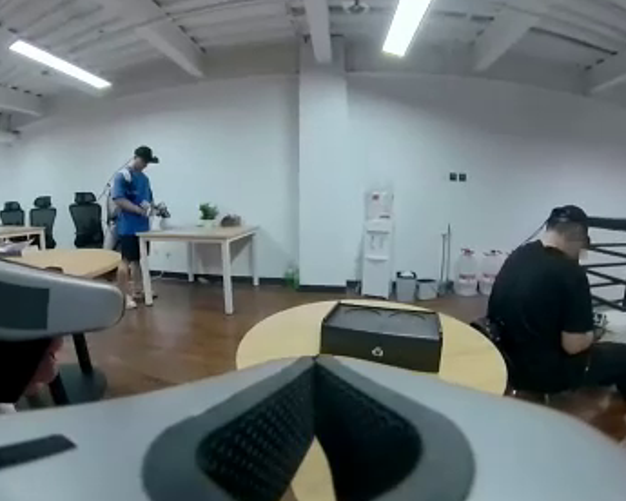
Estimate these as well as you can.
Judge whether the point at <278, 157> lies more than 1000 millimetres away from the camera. yes
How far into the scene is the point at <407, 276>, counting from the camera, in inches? 106.7 inches from the camera.
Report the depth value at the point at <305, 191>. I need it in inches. About 114.4 inches from the camera.
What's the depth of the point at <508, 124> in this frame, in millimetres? Looks like 2621 millimetres.
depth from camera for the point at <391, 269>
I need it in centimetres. About 287.2 centimetres from the camera.
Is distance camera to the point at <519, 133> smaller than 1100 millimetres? no
